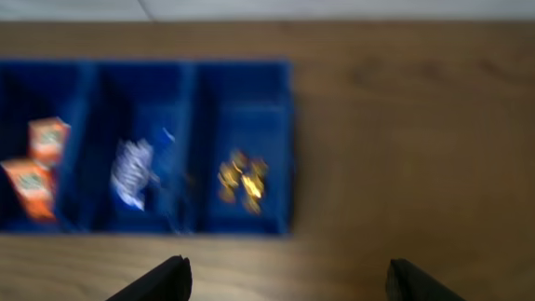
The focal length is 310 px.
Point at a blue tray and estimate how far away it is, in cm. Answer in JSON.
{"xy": [218, 102], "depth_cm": 35.4}
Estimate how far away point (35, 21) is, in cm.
41.2
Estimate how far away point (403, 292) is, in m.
0.089
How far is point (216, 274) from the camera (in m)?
0.310
